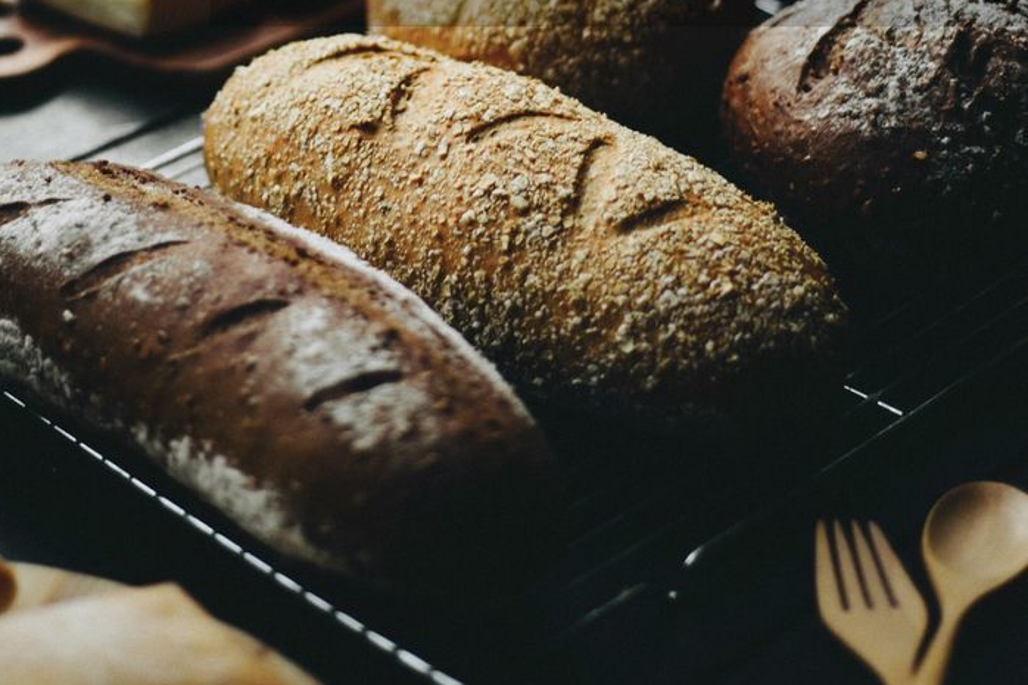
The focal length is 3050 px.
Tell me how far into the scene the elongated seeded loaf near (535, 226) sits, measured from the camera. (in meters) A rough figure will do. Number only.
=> 1.00
